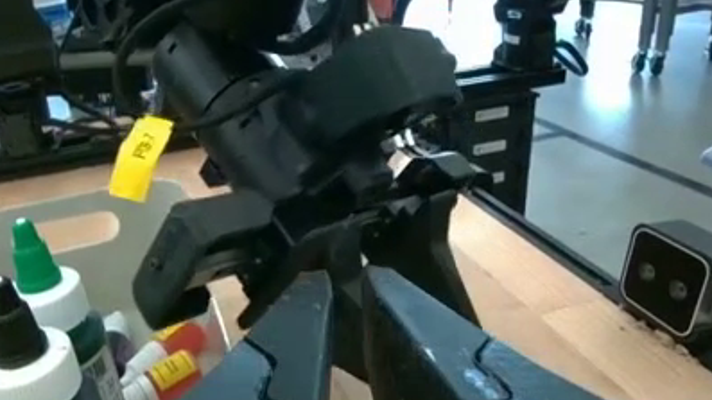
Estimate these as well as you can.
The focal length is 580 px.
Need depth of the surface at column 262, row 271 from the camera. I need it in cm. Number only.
21.2

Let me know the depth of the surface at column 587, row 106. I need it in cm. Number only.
320.4

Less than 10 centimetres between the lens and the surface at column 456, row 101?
No.

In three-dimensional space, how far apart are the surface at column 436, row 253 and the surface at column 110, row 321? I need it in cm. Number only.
18.7

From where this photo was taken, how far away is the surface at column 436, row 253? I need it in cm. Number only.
26.3

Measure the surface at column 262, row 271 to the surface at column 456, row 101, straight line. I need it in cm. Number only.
10.1

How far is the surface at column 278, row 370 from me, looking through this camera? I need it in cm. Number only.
6.6

